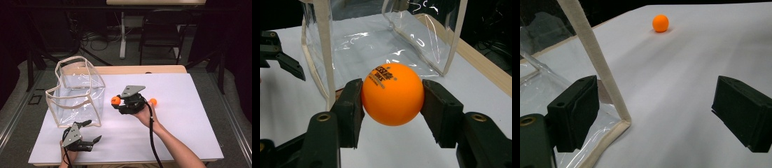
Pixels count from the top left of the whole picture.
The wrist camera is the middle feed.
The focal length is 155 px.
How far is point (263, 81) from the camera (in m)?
0.277
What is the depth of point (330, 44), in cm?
15.2
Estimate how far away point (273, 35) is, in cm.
19.3
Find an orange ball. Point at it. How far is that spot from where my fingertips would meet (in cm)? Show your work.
Where the fingertips would meet: pixel (391, 91), depth: about 11.2 cm
Orange ball: pixel (392, 93), depth: about 6.9 cm
Ahead = object depth - fingertip depth = 6.9 - 11.2 = -4.3 cm
Right of the fingertips: about -0.3 cm
Down from the fingertips: about -0.2 cm
Straight-line distance = sqrt(ahead^2 + right^2 + down^2) = sqrt((-4.3)^2 + (-0.3)^2 + (-0.2)^2) = 4.3 cm
